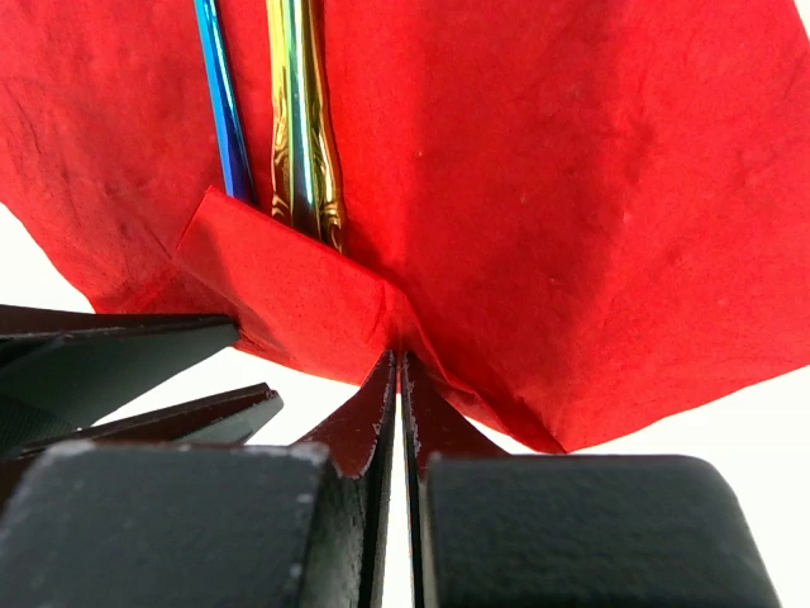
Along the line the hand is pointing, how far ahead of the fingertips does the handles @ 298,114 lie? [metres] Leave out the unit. 0.025
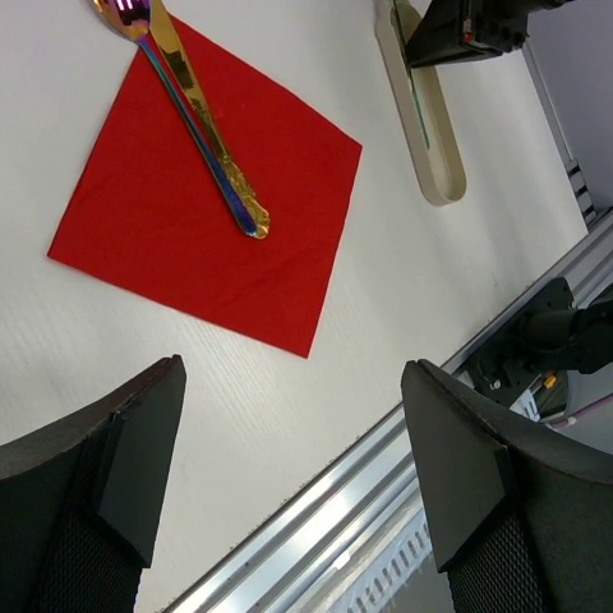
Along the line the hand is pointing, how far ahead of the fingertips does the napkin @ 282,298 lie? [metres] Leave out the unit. 0.176
